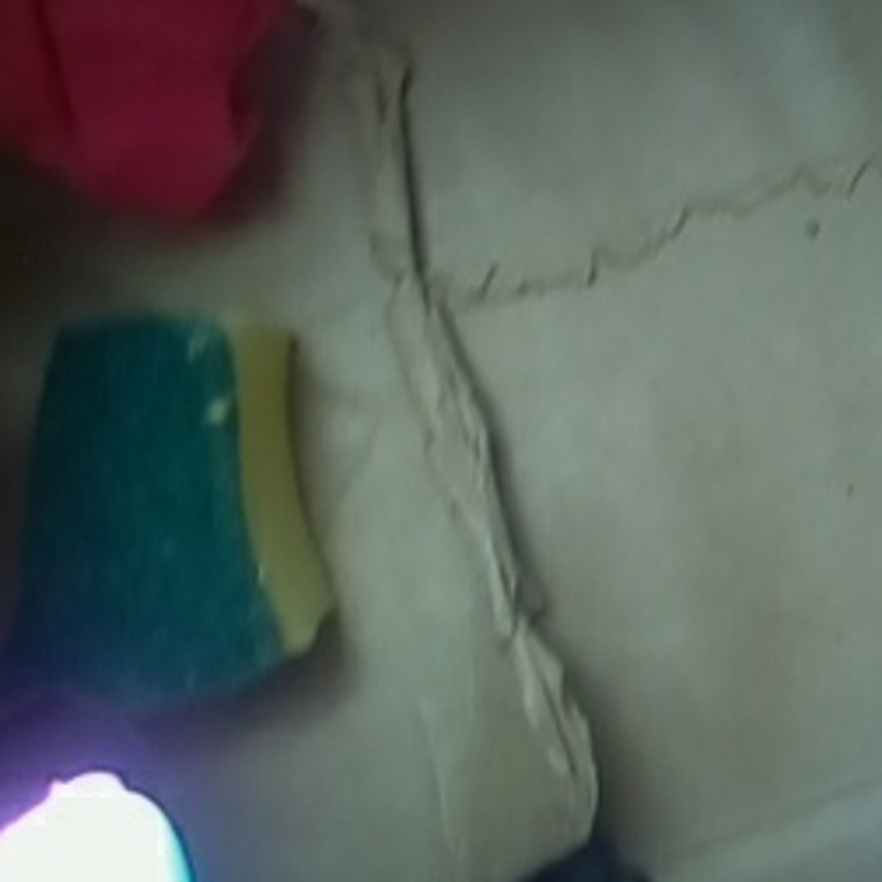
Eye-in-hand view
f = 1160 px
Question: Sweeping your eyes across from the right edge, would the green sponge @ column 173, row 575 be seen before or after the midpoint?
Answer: After

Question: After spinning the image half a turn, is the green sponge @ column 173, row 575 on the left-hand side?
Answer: No

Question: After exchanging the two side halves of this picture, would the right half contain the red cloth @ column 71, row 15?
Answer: Yes

